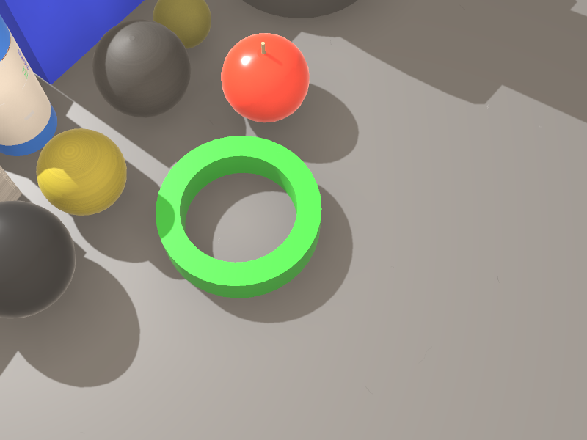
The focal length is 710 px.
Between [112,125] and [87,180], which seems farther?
[112,125]

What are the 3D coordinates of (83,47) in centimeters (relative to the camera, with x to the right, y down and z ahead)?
(-15.8, -13.0, 52.9)

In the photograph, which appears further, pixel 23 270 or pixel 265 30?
pixel 265 30

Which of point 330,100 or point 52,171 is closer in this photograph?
point 52,171

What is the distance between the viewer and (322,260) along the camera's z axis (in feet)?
1.528

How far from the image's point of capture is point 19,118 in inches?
18.29

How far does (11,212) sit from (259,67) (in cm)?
17.9

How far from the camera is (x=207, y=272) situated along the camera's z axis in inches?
17.22

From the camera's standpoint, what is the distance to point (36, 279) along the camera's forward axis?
0.403 meters

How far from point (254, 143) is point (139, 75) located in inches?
3.41

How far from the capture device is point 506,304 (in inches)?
17.83

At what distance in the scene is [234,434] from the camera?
1.380 ft

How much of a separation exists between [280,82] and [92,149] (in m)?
0.129

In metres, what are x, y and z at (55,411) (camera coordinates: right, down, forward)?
(-0.144, 0.116, 0.427)

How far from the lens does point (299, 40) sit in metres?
0.540

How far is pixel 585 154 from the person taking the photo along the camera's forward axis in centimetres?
49.8
